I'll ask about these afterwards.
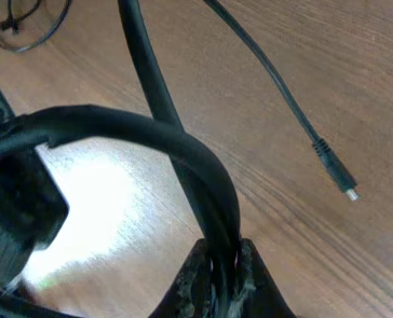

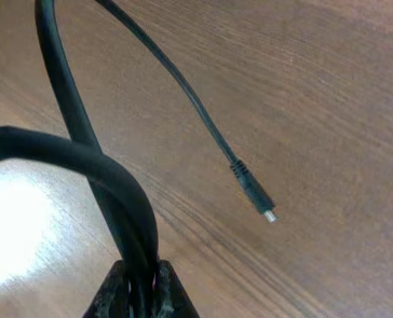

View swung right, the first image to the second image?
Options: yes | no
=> yes
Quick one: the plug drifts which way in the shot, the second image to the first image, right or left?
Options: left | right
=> right
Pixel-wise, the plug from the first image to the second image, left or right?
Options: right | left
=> left
